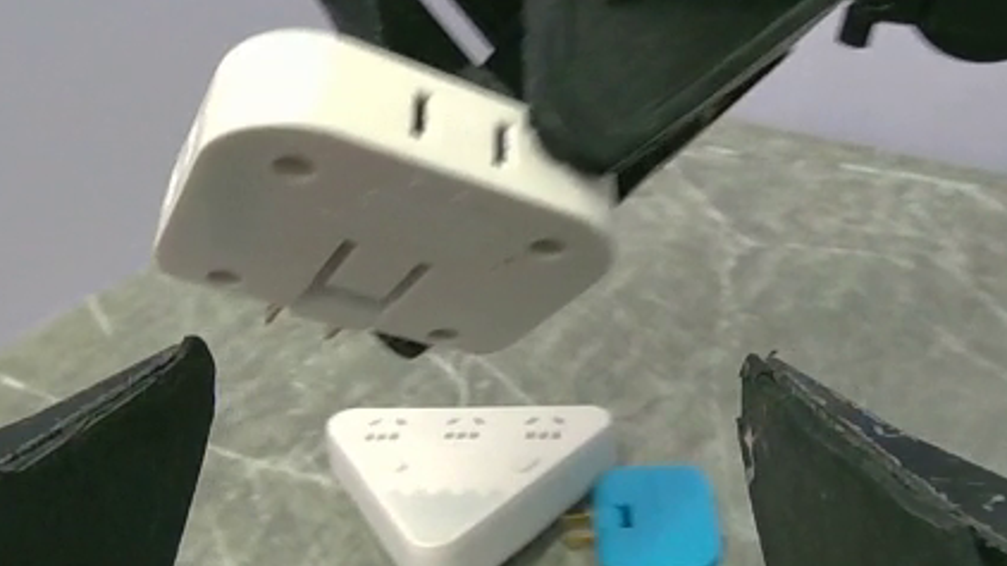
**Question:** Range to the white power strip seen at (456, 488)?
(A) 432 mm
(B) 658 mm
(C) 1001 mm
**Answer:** A

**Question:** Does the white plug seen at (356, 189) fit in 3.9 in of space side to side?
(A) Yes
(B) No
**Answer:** A

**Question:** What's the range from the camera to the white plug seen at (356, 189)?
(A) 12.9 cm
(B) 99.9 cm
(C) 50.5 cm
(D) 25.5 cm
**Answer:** A

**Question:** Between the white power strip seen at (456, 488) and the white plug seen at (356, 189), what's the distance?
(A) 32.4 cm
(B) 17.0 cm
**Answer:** A

